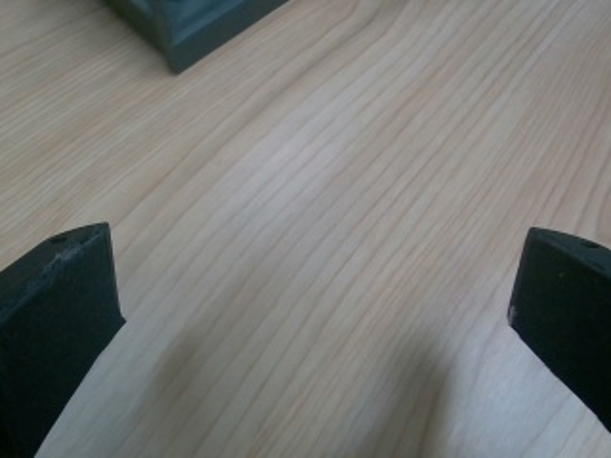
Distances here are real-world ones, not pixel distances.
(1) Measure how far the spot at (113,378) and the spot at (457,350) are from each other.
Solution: Estimated: 9.5 cm.
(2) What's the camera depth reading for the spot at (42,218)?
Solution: 12.9 cm, roughly.
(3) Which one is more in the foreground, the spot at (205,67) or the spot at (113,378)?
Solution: The spot at (113,378) sits closer.
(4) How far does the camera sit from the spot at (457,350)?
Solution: Maybe 11.8 cm.
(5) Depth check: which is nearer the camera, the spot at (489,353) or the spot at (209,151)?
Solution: The spot at (489,353).
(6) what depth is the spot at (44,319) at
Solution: That's 6.3 cm.
